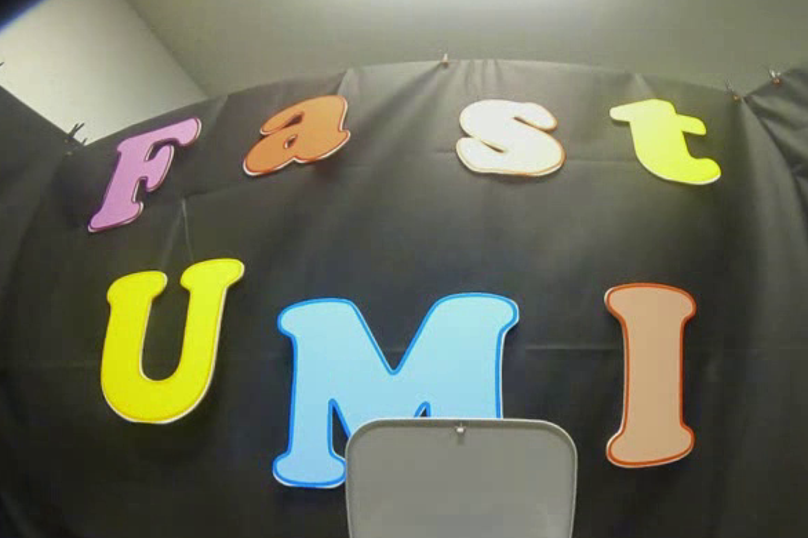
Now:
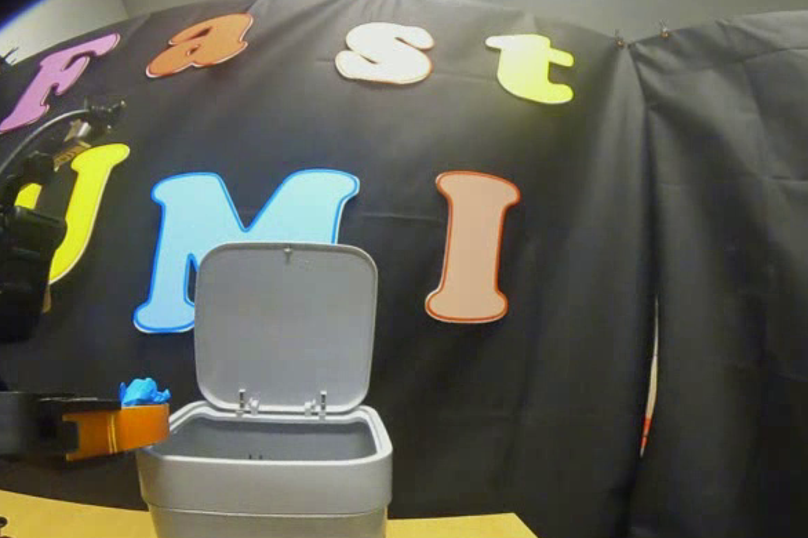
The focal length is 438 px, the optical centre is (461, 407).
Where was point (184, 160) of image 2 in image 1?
[308, 280]
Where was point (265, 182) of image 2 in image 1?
[408, 311]
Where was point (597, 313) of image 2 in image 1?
[788, 433]
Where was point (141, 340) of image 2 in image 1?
[282, 493]
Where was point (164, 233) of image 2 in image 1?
[299, 373]
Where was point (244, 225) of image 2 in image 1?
[391, 366]
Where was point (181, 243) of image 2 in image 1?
[320, 385]
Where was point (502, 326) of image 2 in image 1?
[688, 462]
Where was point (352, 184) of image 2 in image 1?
[510, 310]
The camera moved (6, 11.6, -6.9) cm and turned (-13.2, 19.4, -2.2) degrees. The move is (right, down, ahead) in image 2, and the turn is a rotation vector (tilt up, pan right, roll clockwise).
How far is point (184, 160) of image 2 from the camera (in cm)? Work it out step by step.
Match in image 1: (308, 280)
Lens distortion: too large to triangulate
Depth by eye ≈ 50.4 cm
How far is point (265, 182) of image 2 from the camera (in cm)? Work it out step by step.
Match in image 1: (408, 311)
Lens distortion: too large to triangulate
Depth by eye ≈ 56.2 cm
